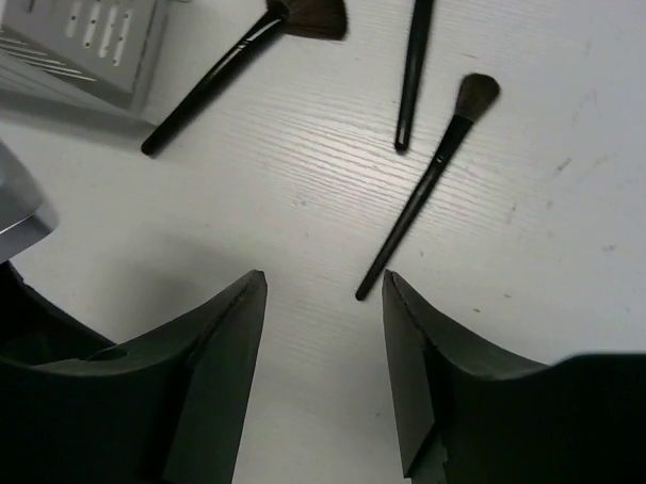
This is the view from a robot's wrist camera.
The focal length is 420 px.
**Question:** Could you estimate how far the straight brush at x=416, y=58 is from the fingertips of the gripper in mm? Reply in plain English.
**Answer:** The distance from the fingertips to the straight brush at x=416, y=58 is 199 millimetres.

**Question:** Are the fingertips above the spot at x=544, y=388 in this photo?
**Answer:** Yes.

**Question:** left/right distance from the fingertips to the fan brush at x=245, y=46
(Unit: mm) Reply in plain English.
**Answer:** Relative to the jaws, the side-to-side position of the fan brush at x=245, y=46 is 65 millimetres left.

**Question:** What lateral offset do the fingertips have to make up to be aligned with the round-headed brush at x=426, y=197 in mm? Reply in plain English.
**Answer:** Measured left/right from the fingertips, the round-headed brush at x=426, y=197 sits 63 millimetres right.

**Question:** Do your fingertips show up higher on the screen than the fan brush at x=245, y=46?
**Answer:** No.

